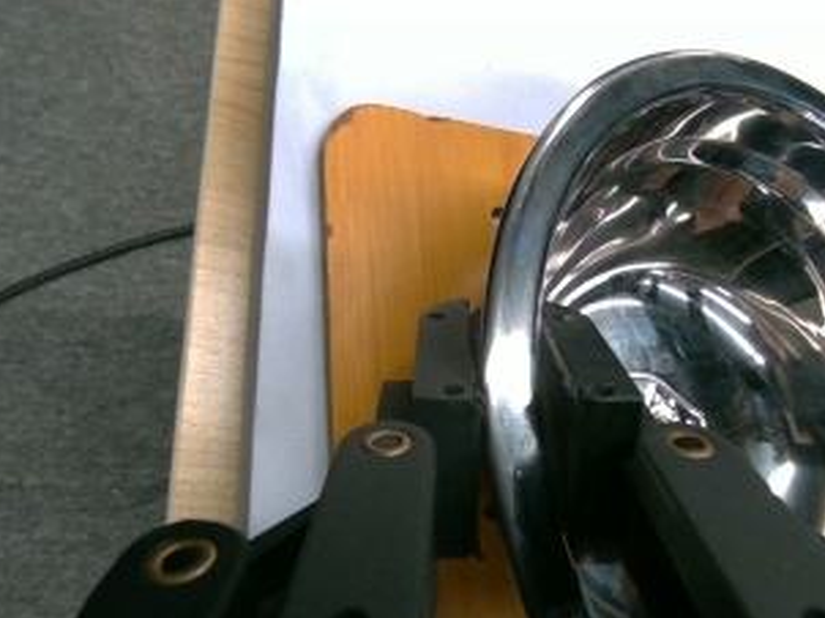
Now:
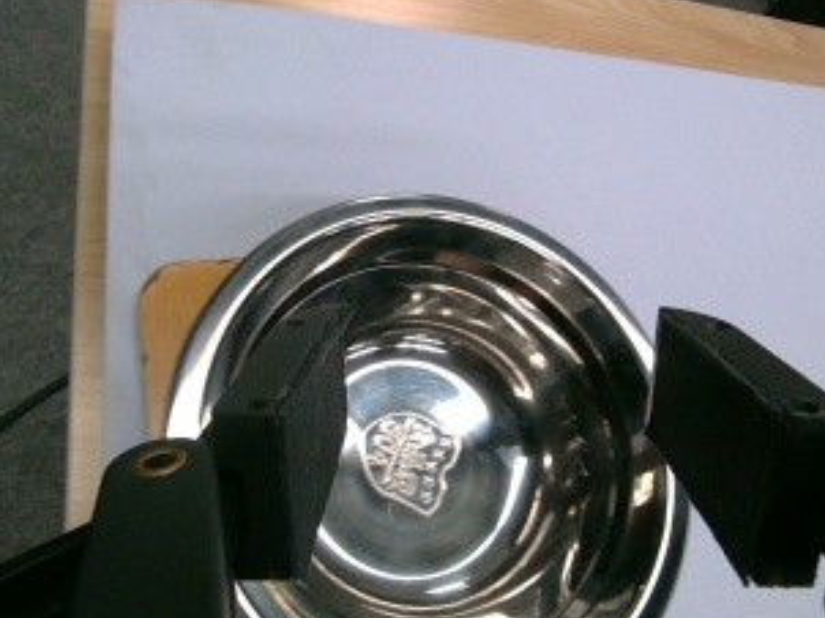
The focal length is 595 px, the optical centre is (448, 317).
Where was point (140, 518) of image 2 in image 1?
on the gripper
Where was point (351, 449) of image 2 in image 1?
hidden
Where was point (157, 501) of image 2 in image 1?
on the gripper
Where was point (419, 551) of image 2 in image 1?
hidden
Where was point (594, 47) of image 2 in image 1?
out of view
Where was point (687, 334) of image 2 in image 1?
on the gripper
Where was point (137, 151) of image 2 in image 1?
out of view
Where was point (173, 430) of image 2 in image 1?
[493, 339]
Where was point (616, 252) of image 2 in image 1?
out of view
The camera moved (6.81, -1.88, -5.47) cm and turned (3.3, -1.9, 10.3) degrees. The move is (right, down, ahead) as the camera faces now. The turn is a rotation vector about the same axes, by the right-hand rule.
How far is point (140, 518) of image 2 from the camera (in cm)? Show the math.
In image 1: it moves with the camera, so can't triangulate
Depth by eye ≈ 5.9 cm
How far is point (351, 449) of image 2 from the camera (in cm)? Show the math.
In image 1: hidden, so can't triangulate
Depth by eye ≈ 18.6 cm
